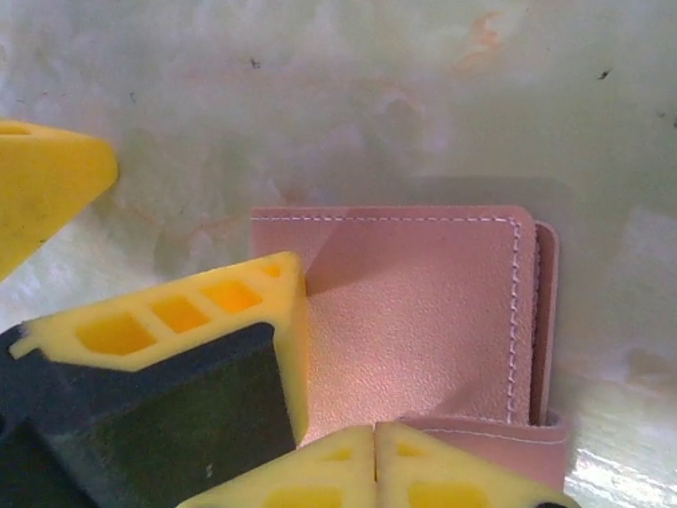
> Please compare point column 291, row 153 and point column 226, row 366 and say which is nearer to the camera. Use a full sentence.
Of point column 291, row 153 and point column 226, row 366, the shallower in depth is point column 226, row 366.
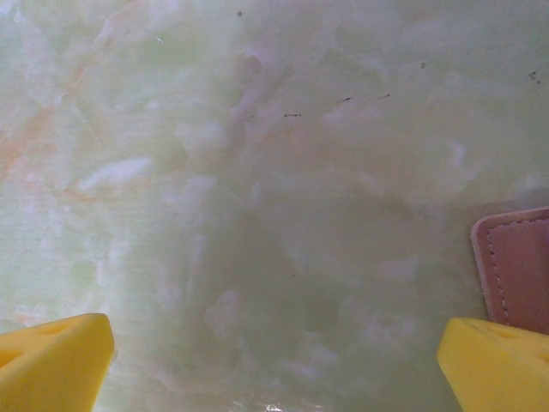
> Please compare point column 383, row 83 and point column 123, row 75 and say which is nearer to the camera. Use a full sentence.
Of point column 383, row 83 and point column 123, row 75, the shallower in depth is point column 383, row 83.
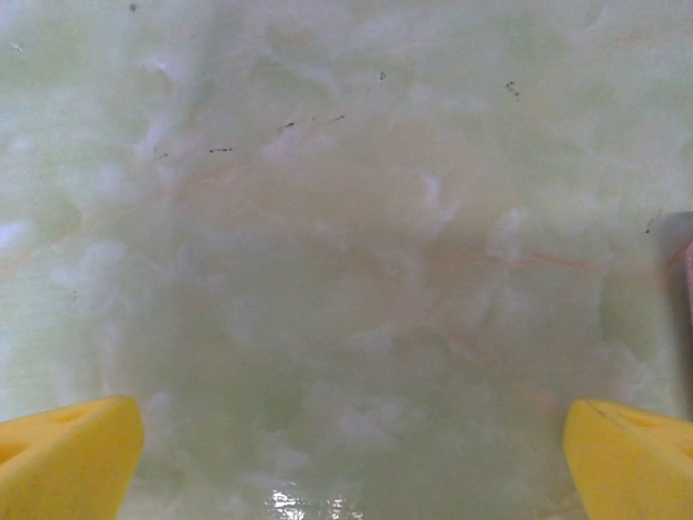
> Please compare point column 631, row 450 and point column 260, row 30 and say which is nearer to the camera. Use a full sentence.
Of point column 631, row 450 and point column 260, row 30, the shallower in depth is point column 631, row 450.
